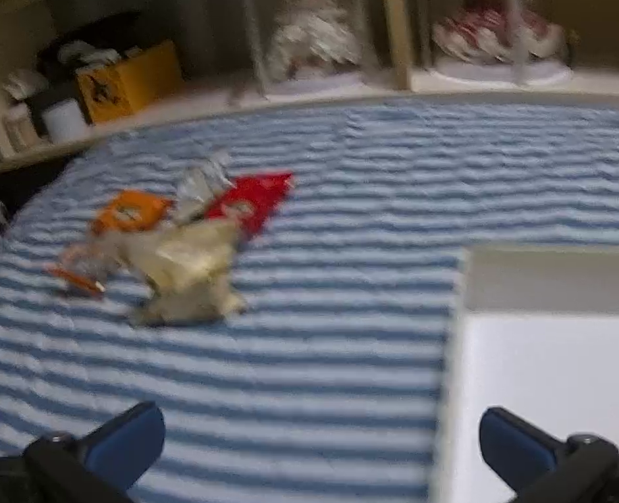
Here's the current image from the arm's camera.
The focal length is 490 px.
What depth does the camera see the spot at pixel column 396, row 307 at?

around 12 inches

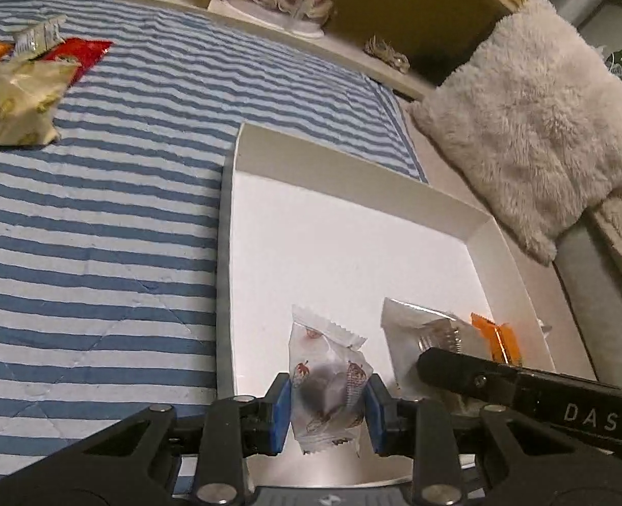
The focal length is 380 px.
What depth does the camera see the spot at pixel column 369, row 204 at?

around 15 inches

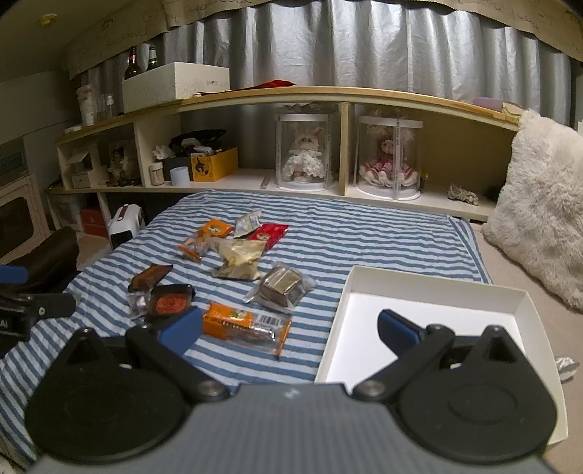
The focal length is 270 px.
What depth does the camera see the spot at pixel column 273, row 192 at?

around 29 inches

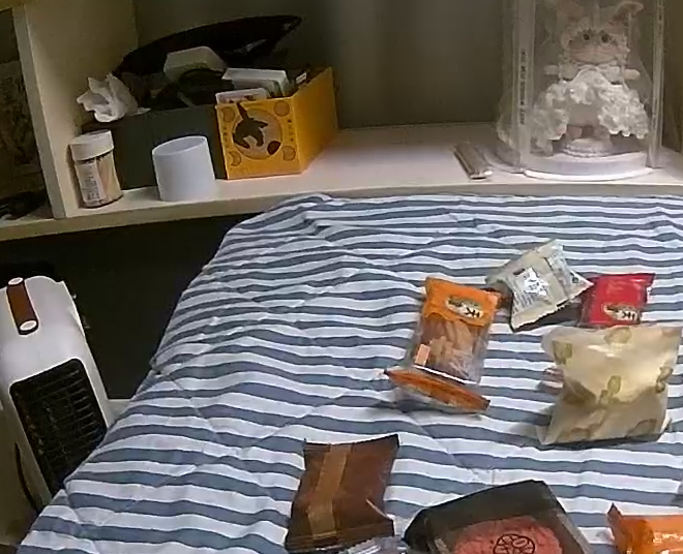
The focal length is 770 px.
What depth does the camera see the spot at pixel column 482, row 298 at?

around 20 inches

